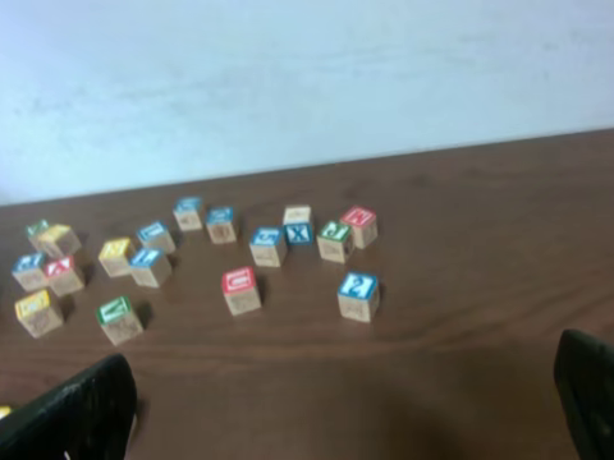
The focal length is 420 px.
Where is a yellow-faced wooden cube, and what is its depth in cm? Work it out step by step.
Pixel: (118, 253)
Edges: (117, 239), (117, 275)
Apparent size = 275 - 239 = 36 px
Actual size: about 4.2 cm
Distance = focal length * actual size / apparent size = 420 * 4.2 / 36 = 49.0 cm
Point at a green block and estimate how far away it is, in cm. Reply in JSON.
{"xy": [114, 308], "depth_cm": 39.7}
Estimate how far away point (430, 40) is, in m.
0.527
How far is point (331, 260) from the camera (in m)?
0.456
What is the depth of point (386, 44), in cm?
53.0
